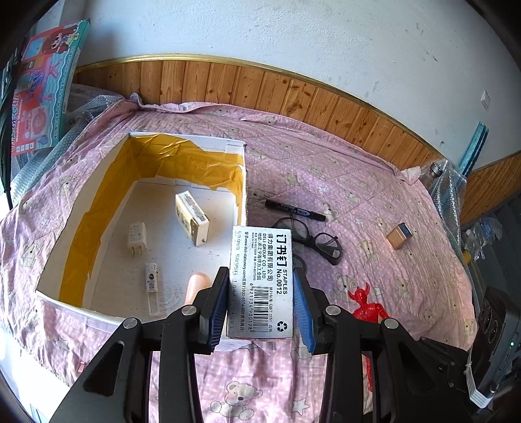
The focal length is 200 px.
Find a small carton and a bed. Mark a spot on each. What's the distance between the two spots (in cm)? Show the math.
Small carton: pixel (192, 218), depth: about 28.0 cm
Bed: pixel (374, 202), depth: about 53.8 cm
Difference across the image: about 44.9 cm
Depth difference = 53.8 - 28.0 = 25.8 cm
Distance = sqrt(difference across the image^2 + depth difference^2) = sqrt(44.9^2 + 25.8^2) = 51.8 cm
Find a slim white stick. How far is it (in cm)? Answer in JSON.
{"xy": [151, 287], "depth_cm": 23.6}
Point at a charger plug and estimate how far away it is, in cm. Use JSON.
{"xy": [136, 235], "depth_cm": 26.9}
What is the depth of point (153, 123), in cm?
51.6
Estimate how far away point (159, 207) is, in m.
0.34
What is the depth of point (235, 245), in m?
0.12
